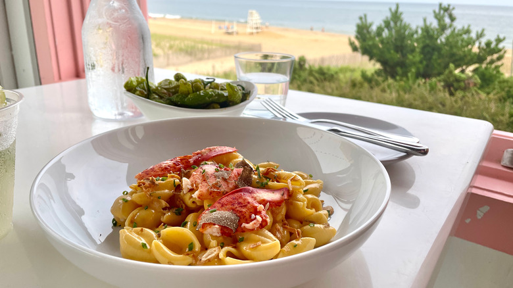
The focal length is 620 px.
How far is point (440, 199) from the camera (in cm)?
51.1
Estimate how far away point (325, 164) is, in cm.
50.9
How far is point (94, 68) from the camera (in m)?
0.665
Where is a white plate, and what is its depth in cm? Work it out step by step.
Location: (367, 123)
Opposite edges: (300, 113), (410, 155)
Apparent size = sqrt((410 - 300)**2 + (155 - 113)**2) = 118 px
Physical size ~ 12.0 cm
Distance = focal length * physical size / apparent size = 620 * 12.0 / 118 = 63.1 cm
